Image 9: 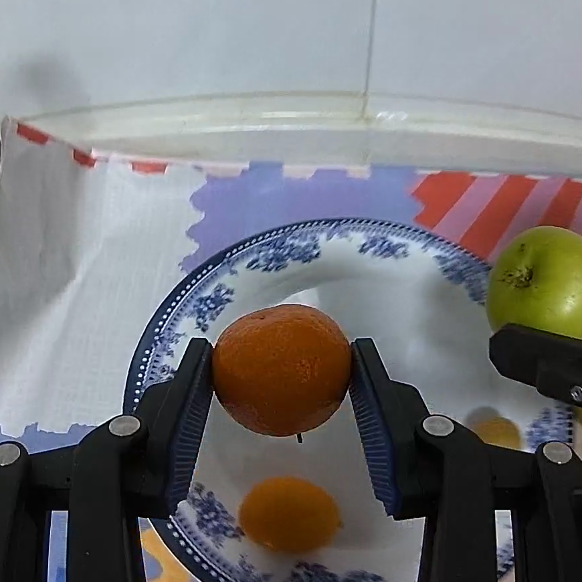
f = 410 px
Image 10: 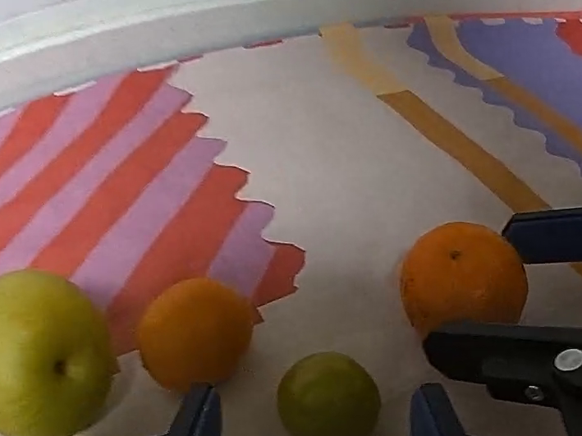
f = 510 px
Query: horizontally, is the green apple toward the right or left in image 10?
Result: left
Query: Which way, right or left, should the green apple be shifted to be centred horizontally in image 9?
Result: left
